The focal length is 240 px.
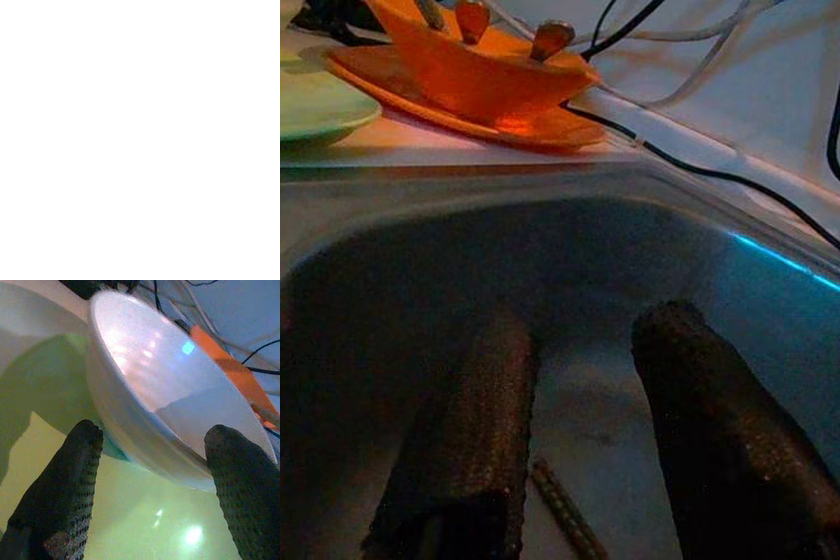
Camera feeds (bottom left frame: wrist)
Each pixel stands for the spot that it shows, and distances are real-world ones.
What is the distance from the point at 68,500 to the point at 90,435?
3.0 cm

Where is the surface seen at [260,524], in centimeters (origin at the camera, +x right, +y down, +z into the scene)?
(3.1, 2.7, 6.2)

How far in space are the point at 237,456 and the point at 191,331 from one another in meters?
0.314

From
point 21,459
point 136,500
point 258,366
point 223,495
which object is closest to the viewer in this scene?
point 223,495

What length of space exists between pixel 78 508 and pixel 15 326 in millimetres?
186

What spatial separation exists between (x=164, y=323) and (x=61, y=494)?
150 millimetres

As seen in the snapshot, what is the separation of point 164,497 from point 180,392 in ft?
0.284

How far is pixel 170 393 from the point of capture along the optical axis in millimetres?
201

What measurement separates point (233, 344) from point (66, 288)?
1.126 feet

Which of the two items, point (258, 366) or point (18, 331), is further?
point (258, 366)

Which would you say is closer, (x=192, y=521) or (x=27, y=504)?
(x=27, y=504)

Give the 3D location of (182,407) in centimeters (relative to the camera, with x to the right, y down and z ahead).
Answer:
(3.6, -1.0, 20.2)

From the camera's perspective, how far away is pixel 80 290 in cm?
30.4

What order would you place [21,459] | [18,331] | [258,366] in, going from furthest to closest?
[258,366] > [18,331] > [21,459]

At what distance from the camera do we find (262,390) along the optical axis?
0.406 m

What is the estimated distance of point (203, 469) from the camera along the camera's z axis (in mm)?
100

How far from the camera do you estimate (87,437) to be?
3.32 inches

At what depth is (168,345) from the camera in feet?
0.608

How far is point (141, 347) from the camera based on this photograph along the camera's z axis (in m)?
0.177

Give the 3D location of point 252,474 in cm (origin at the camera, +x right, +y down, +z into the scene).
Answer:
(3.3, 1.6, 7.0)

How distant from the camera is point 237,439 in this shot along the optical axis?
86 mm

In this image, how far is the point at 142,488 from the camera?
0.540 ft
